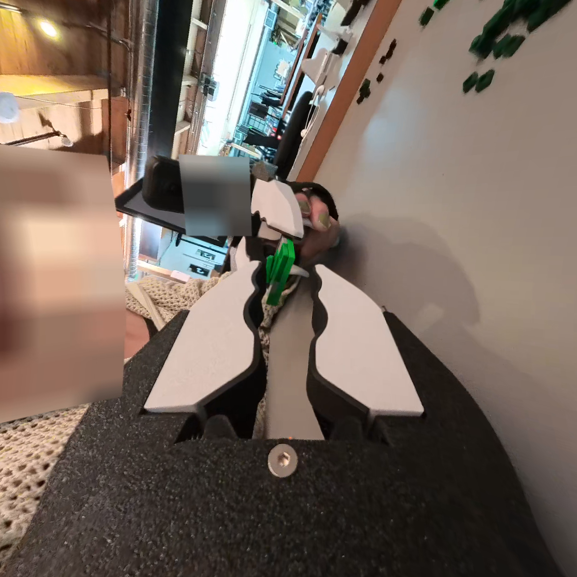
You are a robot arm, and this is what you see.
Q1. From where the camera stands, is the point at column 561, row 182 or the point at column 491, row 116 closer? Answer in a sentence.
A1. The point at column 561, row 182 is closer to the camera.

Q2. From where the camera stands, is the point at column 384, row 417 or the point at column 270, row 380 closer? Answer in a sentence.
A2. The point at column 384, row 417 is closer to the camera.

Q3. From where the camera stands, is the point at column 449, row 164 or the point at column 425, row 16 closer? Answer in a sentence.
A3. The point at column 449, row 164 is closer to the camera.

